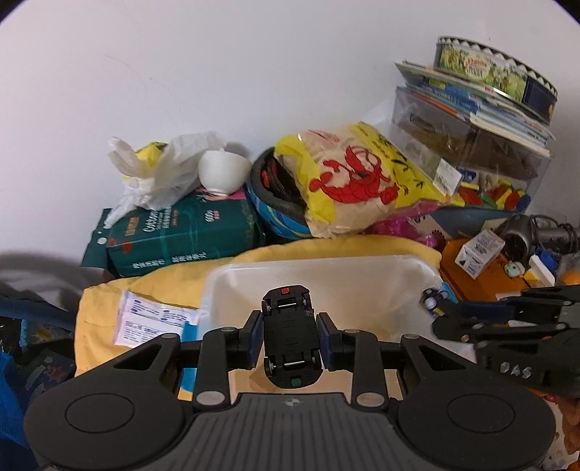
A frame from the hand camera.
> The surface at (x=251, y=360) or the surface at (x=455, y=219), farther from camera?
The farther one is the surface at (x=455, y=219).
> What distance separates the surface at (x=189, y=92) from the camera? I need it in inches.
I'd say 16.2 inches.
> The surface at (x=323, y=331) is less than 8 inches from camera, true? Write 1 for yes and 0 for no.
1
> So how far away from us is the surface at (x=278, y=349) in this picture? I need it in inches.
It's roughly 5.2 inches from the lens.
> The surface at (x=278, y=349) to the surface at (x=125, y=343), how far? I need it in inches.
The distance is about 11.8 inches.
